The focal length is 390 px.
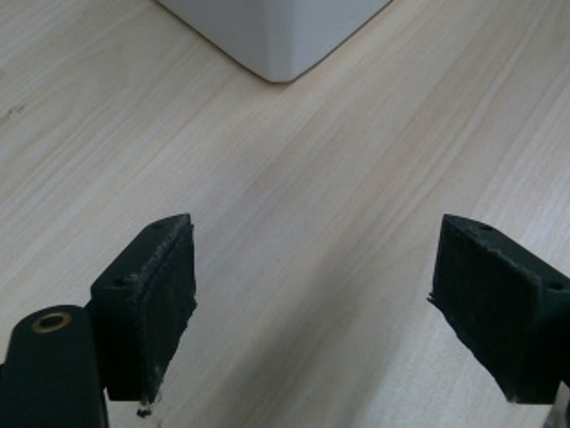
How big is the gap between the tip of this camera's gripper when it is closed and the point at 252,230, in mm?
58

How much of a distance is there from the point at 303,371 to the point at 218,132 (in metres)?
0.11

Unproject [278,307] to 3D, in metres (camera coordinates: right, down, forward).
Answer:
(-0.003, 0.037, 0.154)

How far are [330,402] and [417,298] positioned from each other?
0.05m

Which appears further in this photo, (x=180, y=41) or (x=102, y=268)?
(x=180, y=41)

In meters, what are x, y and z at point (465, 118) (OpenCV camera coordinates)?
(0.088, -0.046, 0.187)

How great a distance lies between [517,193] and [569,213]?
2.3 centimetres

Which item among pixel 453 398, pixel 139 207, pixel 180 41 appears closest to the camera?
pixel 453 398

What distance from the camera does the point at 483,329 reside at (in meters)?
0.08

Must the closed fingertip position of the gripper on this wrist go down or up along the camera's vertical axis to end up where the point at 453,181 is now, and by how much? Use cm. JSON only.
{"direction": "up", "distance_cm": 2.1}

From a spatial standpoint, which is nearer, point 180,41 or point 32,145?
point 32,145

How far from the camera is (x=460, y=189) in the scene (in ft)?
0.57

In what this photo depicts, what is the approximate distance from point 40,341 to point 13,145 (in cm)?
16.0

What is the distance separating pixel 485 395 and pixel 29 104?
24.1 centimetres

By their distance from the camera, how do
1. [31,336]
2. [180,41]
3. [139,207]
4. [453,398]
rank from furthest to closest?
[180,41] > [139,207] > [453,398] > [31,336]

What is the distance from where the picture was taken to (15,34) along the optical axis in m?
0.21

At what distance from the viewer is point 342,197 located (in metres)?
0.17

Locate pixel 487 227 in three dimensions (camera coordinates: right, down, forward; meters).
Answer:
(0.048, 0.003, 0.091)

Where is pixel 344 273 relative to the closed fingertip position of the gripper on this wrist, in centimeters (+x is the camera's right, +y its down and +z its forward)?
(1.5, 1.8, 4.7)

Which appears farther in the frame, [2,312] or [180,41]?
[180,41]

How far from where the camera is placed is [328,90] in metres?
0.19

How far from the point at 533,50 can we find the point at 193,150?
185 mm

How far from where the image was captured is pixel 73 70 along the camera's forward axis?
0.20 m

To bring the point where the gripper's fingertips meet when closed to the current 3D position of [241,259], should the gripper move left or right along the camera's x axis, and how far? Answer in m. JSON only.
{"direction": "left", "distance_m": 0.027}

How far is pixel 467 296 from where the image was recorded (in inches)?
3.44

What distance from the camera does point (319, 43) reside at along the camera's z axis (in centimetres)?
17.8

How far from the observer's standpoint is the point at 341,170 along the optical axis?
0.18m
